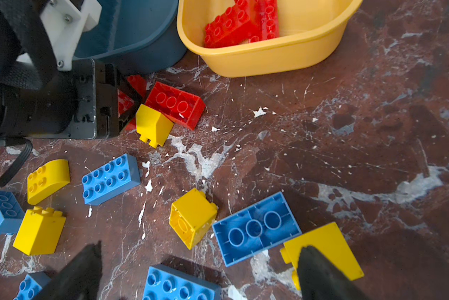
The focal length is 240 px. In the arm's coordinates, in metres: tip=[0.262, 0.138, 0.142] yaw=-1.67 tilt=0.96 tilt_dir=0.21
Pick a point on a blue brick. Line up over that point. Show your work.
Blue brick: pixel (253, 230)
Going straight down, the gripper lands at: (251, 246)
Gap right in the image ≈ 0.002 m
Gap up in the image ≈ 0.010 m
Image right, in the arm's axes = (cos(yaw), sin(yaw)) = (cos(-1.67), sin(-1.67)) = (-0.099, -0.995)
Image up, in the arm's axes = (-sin(yaw), cos(yaw)) = (0.995, -0.099)
Move = gap right × image right + gap up × image up = 0.002 × (-0.099, -0.995) + 0.010 × (0.995, -0.099) = (0.010, -0.003) m
Goal = tip + move = (0.262, 0.138) + (0.010, -0.003) = (0.272, 0.135) m
Distance to move = √(0.010² + (-0.003)²) = 0.010 m
Lined up to begin with (within 0.02 m)? 0.010 < 0.02, so yes
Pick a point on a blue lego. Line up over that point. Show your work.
Blue lego: pixel (114, 177)
Going straight down, the gripper lands at: (251, 246)
Gap right in the image ≈ -0.143 m
Gap up in the image ≈ 0.063 m
Image right, in the arm's axes = (cos(yaw), sin(yaw)) = (cos(-1.67), sin(-1.67)) = (-0.099, -0.995)
Image up, in the arm's axes = (-sin(yaw), cos(yaw)) = (0.995, -0.099)
Move = gap right × image right + gap up × image up = -0.143 × (-0.099, -0.995) + 0.063 × (0.995, -0.099) = (0.077, 0.136) m
Goal = tip + move = (0.262, 0.138) + (0.077, 0.136) = (0.339, 0.274) m
Distance to move = √(0.077² + 0.136²) = 0.156 m
Lined up to begin with (within 0.02 m)? 0.156 ≥ 0.02, so no
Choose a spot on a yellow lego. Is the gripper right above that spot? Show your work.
Yellow lego: pixel (39, 233)
Going straight down, the gripper lands at: (251, 246)
Gap right in the image ≈ -0.233 m
Gap up in the image ≈ 0.011 m
Image right, in the arm's axes = (cos(yaw), sin(yaw)) = (cos(-1.67), sin(-1.67)) = (-0.099, -0.995)
Image up, in the arm's axes = (-sin(yaw), cos(yaw)) = (0.995, -0.099)
Move = gap right × image right + gap up × image up = -0.233 × (-0.099, -0.995) + 0.011 × (0.995, -0.099) = (0.034, 0.231) m
Goal = tip + move = (0.262, 0.138) + (0.034, 0.231) = (0.296, 0.369) m
Distance to move = √(0.034² + 0.231²) = 0.233 m
Lined up (within 0.02 m)? 0.233 ≥ 0.02, so no
